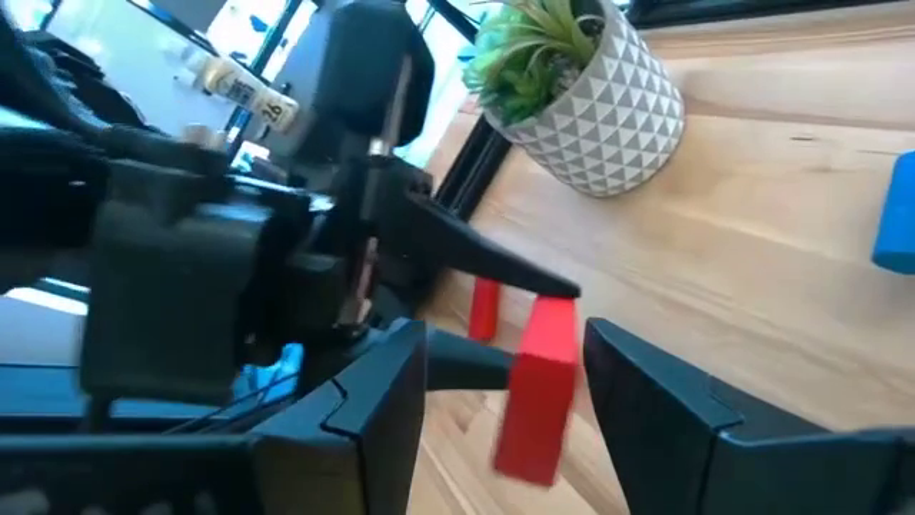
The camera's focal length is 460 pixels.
Query: Suppose the blue cylinder seen at <894, 245> gets towed away from the red block seen at <545, 371>. Which side of the blue cylinder seen at <894, 245> is at the back, right or left?
(A) left
(B) right
Result: (A) left
Query: Suppose a sound pulse were emitted from the camera. Which would it hit later, the red block seen at <545, 371> or the blue cylinder seen at <894, 245>?
(A) the red block
(B) the blue cylinder
Result: (B) the blue cylinder
Query: Bucketing x into two bins where bin 0 is the right half, which does the blue cylinder seen at <894, 245> fall in, column 1 or column 0?
(A) column 0
(B) column 1
Result: (A) column 0
Query: Sliding a ruler held flat across the picture from its bottom edge upward, which of the blue cylinder seen at <894, 245> or the red block seen at <545, 371> does the ruler reach first?
(A) the red block
(B) the blue cylinder
Result: (A) the red block
Query: Tearing strips off a print of this image starting at its top, which of the red block seen at <545, 371> or the blue cylinder seen at <894, 245> is torn away first?
(A) the red block
(B) the blue cylinder
Result: (B) the blue cylinder
